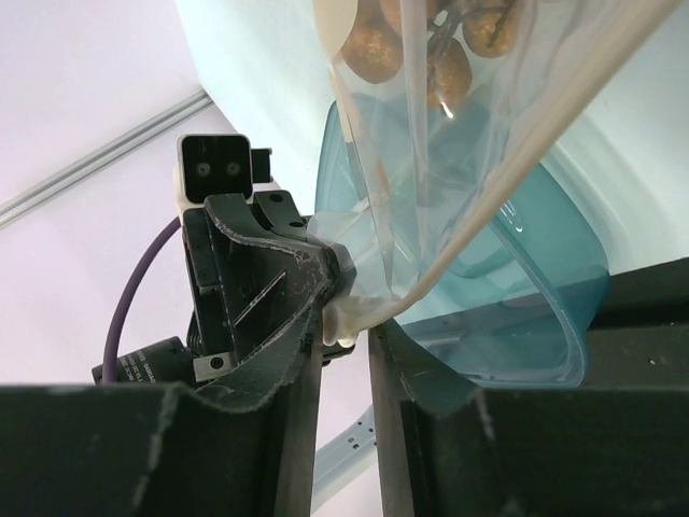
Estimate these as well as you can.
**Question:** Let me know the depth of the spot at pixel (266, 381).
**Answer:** 3.1 inches

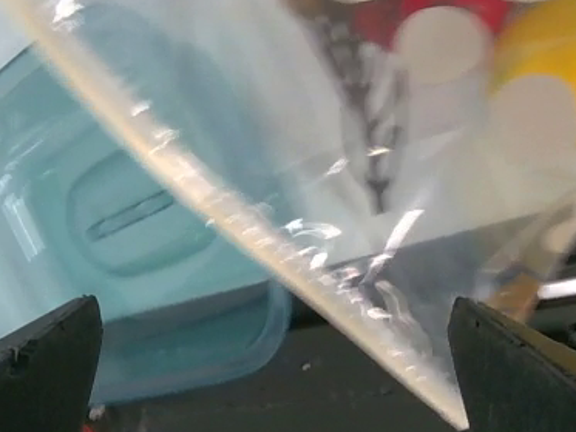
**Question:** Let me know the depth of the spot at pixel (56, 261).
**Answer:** 22.6 inches

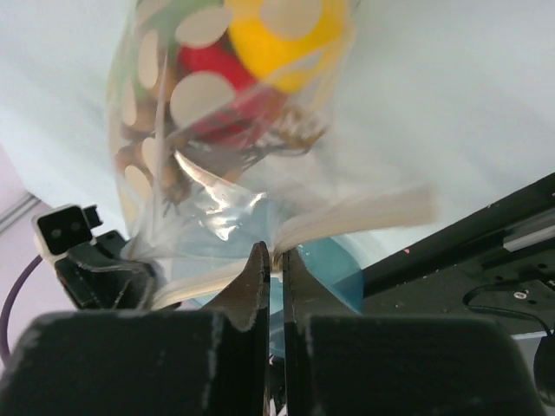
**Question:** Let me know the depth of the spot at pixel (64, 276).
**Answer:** 12.0 inches

